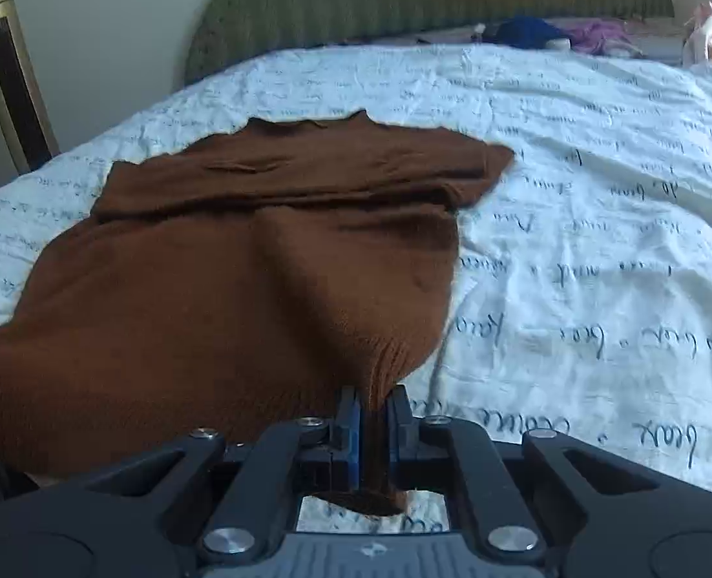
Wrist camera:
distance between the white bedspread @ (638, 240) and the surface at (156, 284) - 0.367 m
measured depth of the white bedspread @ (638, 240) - 0.325 m
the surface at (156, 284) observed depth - 0.340 m
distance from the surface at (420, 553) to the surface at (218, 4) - 1.435 m
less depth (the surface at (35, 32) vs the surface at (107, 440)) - The surface at (107, 440)
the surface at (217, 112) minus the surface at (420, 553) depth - 0.662 m
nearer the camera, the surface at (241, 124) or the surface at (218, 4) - The surface at (241, 124)
